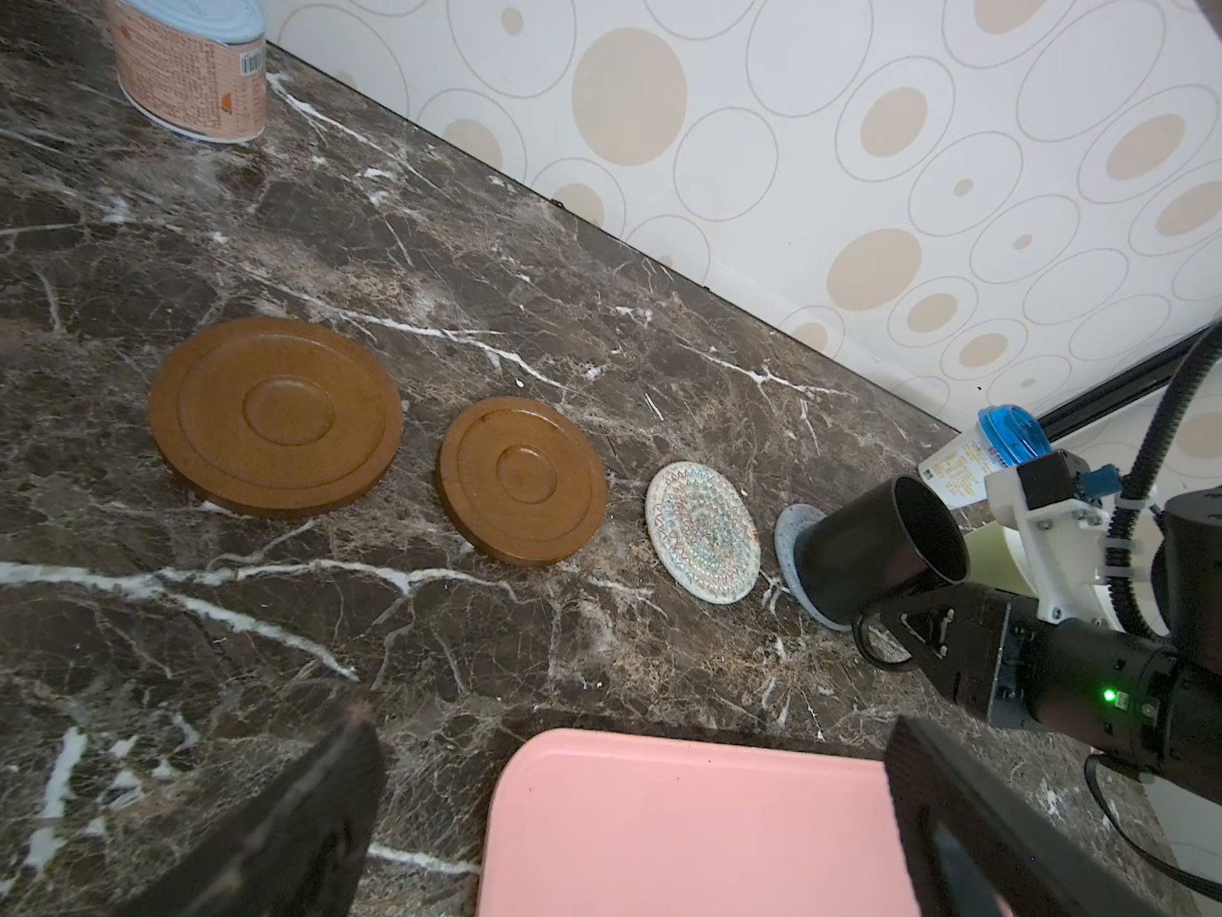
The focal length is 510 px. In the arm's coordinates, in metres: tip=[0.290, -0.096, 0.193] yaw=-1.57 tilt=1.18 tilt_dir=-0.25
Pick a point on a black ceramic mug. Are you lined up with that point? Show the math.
Black ceramic mug: at (877, 548)
Going straight down, the gripper lands at: (414, 819)
Error right in the picture ~ 0.261 m
Error up in the picture ~ 0.154 m
Picture right, in the arm's axes = (cos(yaw), sin(yaw)) = (cos(-1.57), sin(-1.57)) = (0.001, -1.000)
Picture up, in the arm's axes = (-sin(yaw), cos(yaw)) = (1.000, 0.001)
Move = error right * picture right + error up * picture up = 0.261 * (0.001, -1.000) + 0.154 * (1.000, 0.001) = (0.154, -0.261) m
Goal = tip + move = (0.290, -0.096) + (0.154, -0.261) = (0.444, -0.357) m
Length of the move = sqrt(0.154**2 + (-0.261)**2) = 0.303 m
Lined up (within 0.02 m)? 0.303 >= 0.02, so no
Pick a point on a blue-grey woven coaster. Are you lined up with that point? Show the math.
Blue-grey woven coaster: at (791, 540)
Going straight down, the gripper lands at: (414, 819)
Error right in the picture ~ 0.259 m
Error up in the picture ~ 0.192 m
Picture right, in the arm's axes = (cos(yaw), sin(yaw)) = (cos(-1.57), sin(-1.57)) = (0.001, -1.000)
Picture up, in the arm's axes = (-sin(yaw), cos(yaw)) = (1.000, 0.001)
Move = error right * picture right + error up * picture up = 0.259 * (0.001, -1.000) + 0.192 * (1.000, 0.001) = (0.192, -0.259) m
Goal = tip + move = (0.290, -0.096) + (0.192, -0.259) = (0.482, -0.355) m
Length of the move = sqrt(0.192**2 + (-0.259)**2) = 0.322 m
Lined up (within 0.02 m)? 0.322 >= 0.02, so no
